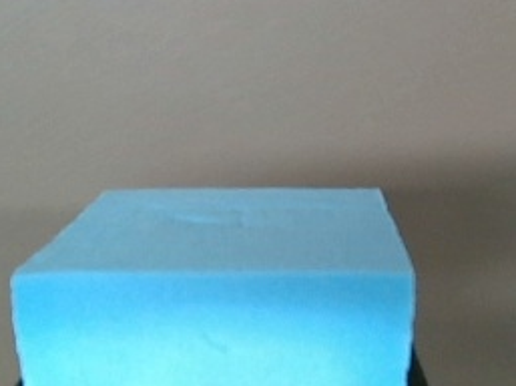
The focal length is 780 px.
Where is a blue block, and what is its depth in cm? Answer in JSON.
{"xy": [213, 338], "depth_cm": 11.3}
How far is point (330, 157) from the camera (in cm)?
24.5
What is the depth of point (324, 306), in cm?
11.3
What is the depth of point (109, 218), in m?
0.15
